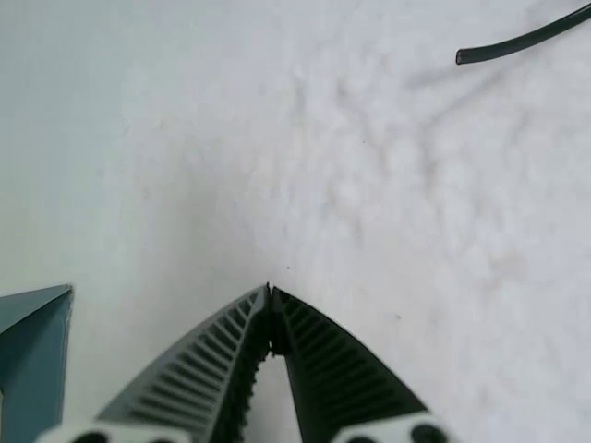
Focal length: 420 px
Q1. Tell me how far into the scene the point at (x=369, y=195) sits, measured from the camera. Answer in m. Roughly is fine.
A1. Close to 0.17 m.

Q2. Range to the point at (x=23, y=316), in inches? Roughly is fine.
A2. Its depth is about 8 in.

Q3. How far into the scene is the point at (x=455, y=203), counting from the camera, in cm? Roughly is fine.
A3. 16 cm.

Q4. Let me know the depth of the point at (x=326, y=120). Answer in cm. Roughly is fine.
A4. Roughly 19 cm from the viewpoint.

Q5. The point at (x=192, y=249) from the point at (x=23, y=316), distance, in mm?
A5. Approximately 94 mm.

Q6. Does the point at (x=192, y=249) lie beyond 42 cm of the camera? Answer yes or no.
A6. no

